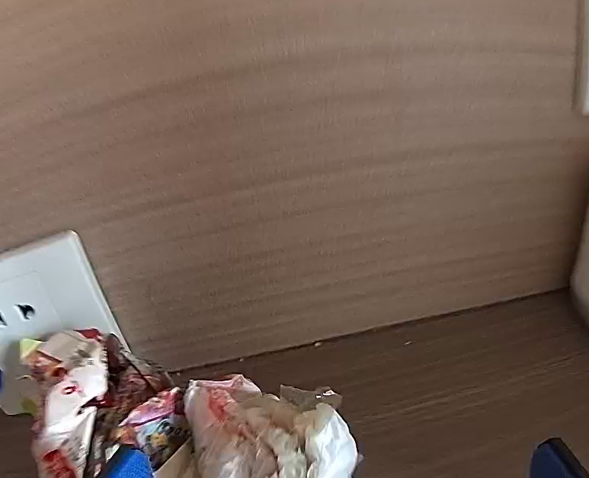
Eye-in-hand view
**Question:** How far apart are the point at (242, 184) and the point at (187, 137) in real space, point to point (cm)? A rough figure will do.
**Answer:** Approximately 3 cm.

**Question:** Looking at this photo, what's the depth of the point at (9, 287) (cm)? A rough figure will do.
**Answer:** Approximately 18 cm.

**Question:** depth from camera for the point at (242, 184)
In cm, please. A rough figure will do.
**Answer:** Approximately 18 cm.

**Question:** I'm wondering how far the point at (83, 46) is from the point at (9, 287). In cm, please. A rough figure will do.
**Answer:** Approximately 11 cm.

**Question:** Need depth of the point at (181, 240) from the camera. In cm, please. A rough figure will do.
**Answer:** Approximately 19 cm.

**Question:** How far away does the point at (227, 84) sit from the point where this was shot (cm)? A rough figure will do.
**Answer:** Approximately 16 cm.

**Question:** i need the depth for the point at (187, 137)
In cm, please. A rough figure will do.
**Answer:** Approximately 17 cm.

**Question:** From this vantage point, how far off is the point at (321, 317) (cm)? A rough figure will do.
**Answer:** Approximately 22 cm.

